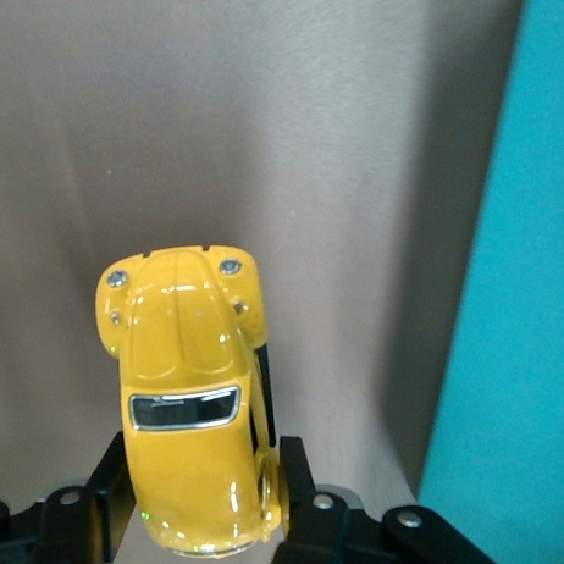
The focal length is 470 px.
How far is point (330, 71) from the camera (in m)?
0.156
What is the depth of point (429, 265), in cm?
17.7
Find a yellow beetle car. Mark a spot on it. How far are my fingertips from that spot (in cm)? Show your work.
Where the fingertips would meet: at (208, 477), depth ~ 16.4 cm
Yellow beetle car: at (178, 310), depth ~ 12.4 cm
Forward = object depth - fingertip depth = 12.4 - 16.4 = -4.0 cm
Right of the fingertips ~ -0.5 cm
Down from the fingertips ~ -5.9 cm
Straight-line distance = sqrt(forward**2 + right**2 + down**2) = sqrt((-4.0)**2 + (-0.5)**2 + (-5.9)**2) = 7.1 cm
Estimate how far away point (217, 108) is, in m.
0.160
